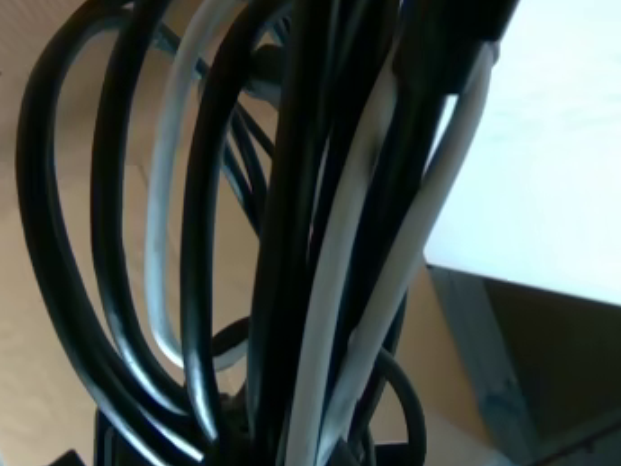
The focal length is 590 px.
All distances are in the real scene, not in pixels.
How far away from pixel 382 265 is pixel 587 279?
0.67 m

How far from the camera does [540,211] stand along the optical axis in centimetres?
69.3

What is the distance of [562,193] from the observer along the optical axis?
2.083 ft

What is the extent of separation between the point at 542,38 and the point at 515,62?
0.05m

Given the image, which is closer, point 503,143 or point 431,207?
point 431,207

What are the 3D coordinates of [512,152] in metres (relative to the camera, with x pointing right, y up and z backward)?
(0.232, 0.093, -0.692)

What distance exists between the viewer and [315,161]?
77 millimetres

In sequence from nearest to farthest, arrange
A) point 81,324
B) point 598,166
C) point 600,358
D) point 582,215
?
point 81,324 < point 598,166 < point 582,215 < point 600,358

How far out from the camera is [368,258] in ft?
0.27

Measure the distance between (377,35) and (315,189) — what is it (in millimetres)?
21

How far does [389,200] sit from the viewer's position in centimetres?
7.9

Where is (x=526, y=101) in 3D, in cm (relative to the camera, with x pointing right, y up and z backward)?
(22.1, 13.5, -61.9)

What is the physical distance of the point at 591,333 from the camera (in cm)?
144.4

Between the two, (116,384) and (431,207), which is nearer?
(431,207)

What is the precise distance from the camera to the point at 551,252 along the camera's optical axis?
28.30 inches

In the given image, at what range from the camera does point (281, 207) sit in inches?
3.04

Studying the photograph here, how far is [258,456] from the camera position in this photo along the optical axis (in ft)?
0.27

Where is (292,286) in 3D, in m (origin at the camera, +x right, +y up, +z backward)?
(-0.003, -0.007, -0.079)

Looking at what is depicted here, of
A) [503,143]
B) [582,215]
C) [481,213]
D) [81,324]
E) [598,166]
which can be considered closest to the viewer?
[81,324]

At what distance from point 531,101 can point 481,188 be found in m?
0.21

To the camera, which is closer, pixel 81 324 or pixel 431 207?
pixel 431 207

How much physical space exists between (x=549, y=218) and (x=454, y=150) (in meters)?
0.65

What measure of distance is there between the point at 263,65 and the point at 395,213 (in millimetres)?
38
